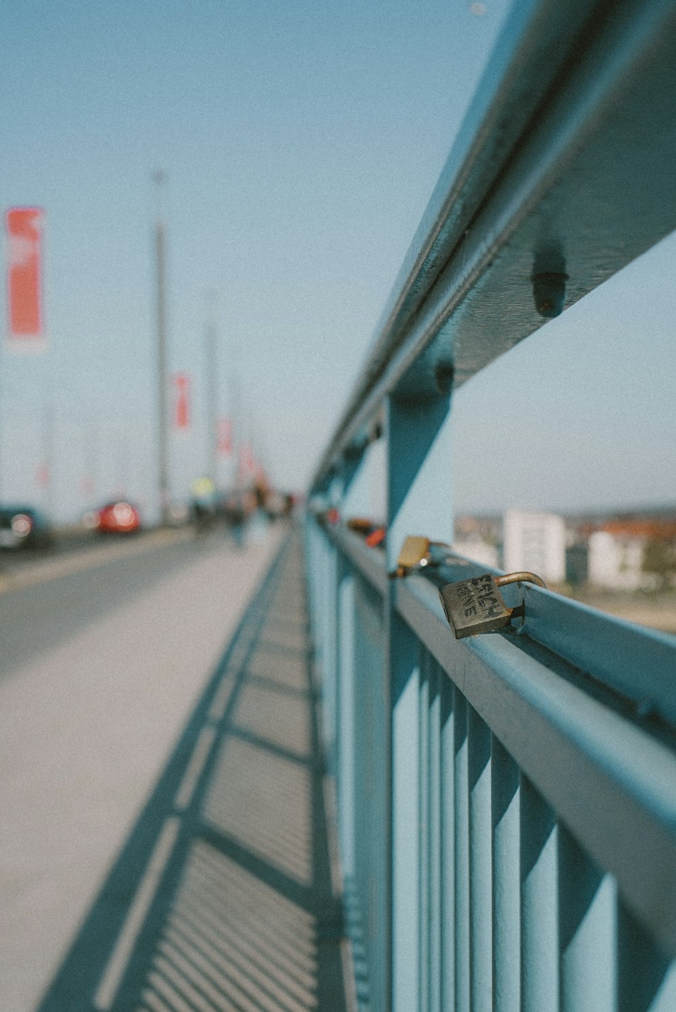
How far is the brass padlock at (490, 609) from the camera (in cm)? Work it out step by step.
Edge pixels: (444, 613), (546, 586)
Actual span ~ 12.9 cm
Span in the image = sqrt((546 - 444)**2 + (613 - 586)**2) = 106 px
Focal length ~ 880 px
Distance from the camera = focal length * actual span / span in the image = 880 * 12.9 / 106 = 107.1 cm
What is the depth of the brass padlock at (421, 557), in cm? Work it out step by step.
Edge pixels: (389, 576), (448, 543)
Actual span ~ 13.4 cm
Span in the image = sqrt((448 - 389)**2 + (576 - 543)**2) = 68 px
Distance from the camera = focal length * actual span / span in the image = 880 * 13.4 / 68 = 173.4 cm
